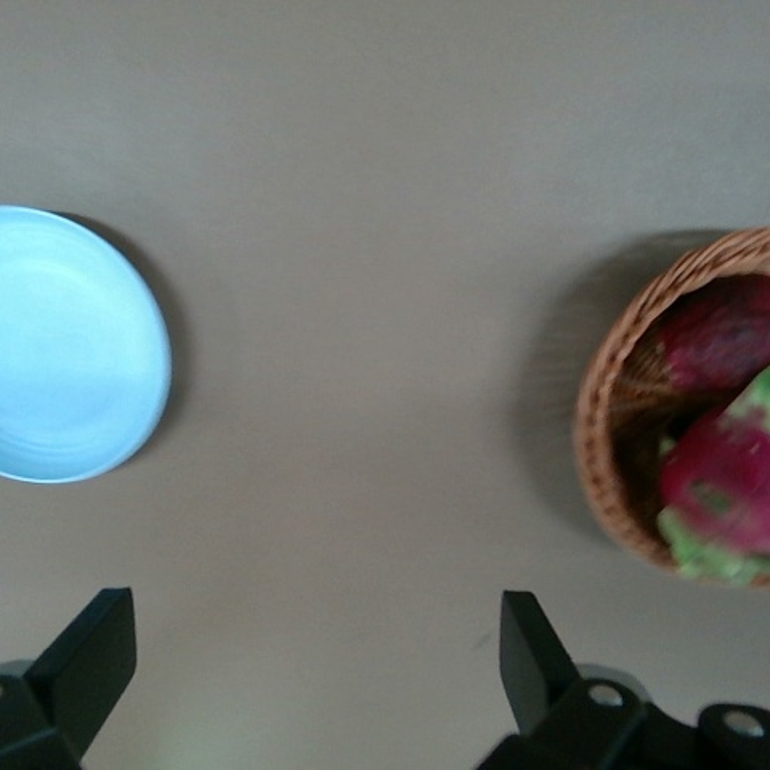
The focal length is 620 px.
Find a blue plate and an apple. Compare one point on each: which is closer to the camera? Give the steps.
Blue plate: pixel (26, 342), depth ≈ 45.1 cm
Apple: pixel (727, 329), depth ≈ 37.0 cm
Compare the depths: 37.0 < 45.1
Closer to the camera: apple
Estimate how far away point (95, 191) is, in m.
0.425
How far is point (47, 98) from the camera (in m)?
0.410
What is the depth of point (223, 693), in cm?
53.9
